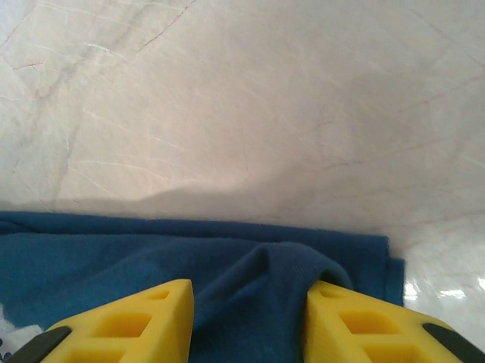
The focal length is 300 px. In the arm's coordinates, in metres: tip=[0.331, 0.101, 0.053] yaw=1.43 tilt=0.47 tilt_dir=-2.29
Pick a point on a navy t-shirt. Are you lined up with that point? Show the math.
Navy t-shirt: at (228, 273)
Spot straight below the gripper: (246, 290)
Error right in the image ≈ -0.008 m
Error up in the image ≈ 0.002 m
Image right, in the arm's axes = (cos(yaw), sin(yaw)) = (cos(1.43), sin(1.43)) = (0.140, 0.990)
Image up, in the arm's axes = (-sin(yaw), cos(yaw)) = (-0.990, 0.140)
Move = error right × image right + error up × image up = -0.008 × (0.140, 0.990) + 0.002 × (-0.990, 0.140) = (-0.003, -0.008) m
Goal = tip + move = (0.331, 0.101) + (-0.003, -0.008) = (0.328, 0.093) m
Length of the move = √((-0.003)² + (-0.008)²) = 0.009 m
Lined up (within 0.02 m)? 0.009 < 0.02, so yes
